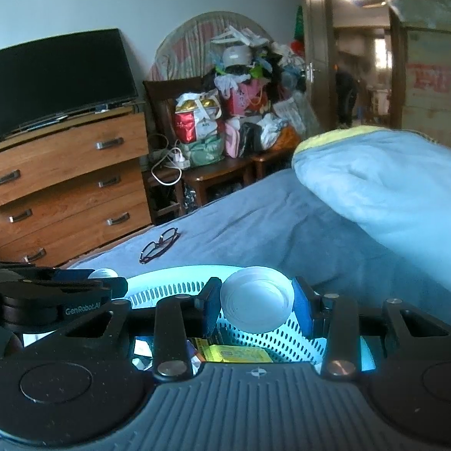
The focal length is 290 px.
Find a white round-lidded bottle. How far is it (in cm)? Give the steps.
Position in the image: (256, 302)
Opposite edges: (257, 266), (257, 334)
Span in the image = 334 - 266 = 68 px
Physical span ≈ 3.1 cm
Depth = focal length * physical span / span in the image = 290 * 3.1 / 68 = 13.2 cm
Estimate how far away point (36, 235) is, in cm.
91.8
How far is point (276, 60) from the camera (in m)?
1.871
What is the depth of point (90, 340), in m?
0.062
